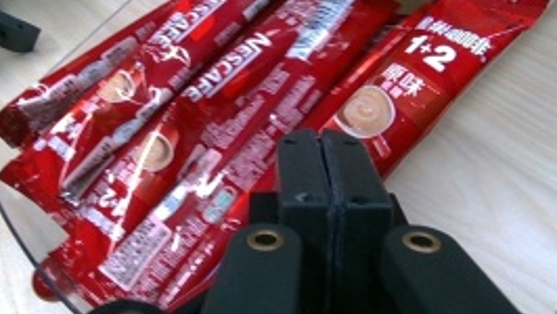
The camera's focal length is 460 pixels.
Depth-wise, which is further back, the spot at (x=509, y=294) or the red sachet at (x=415, y=78)?
The spot at (x=509, y=294).

Please tell me the depth of the spot at (x=193, y=97) as seen from the camera.
About 0.175 m.

Give me the depth of the spot at (x=365, y=86).
About 0.150 m.

Please tell me whether the spot at (x=51, y=277) or the spot at (x=61, y=107) is farther from the camera.
The spot at (x=61, y=107).

Guess how far the spot at (x=262, y=153) is from the lens.
About 0.156 m.

